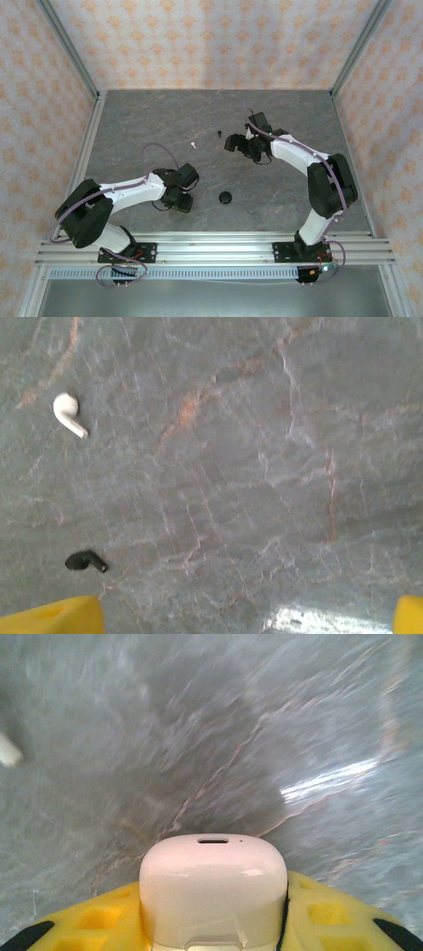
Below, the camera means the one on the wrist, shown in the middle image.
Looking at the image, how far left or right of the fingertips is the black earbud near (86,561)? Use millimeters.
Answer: Left by 121 millimeters
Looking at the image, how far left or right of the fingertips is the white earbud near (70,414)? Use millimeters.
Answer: Left by 124 millimeters
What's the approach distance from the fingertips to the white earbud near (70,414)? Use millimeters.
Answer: About 158 millimeters
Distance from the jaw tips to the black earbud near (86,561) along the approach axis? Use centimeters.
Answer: About 12.8 centimeters
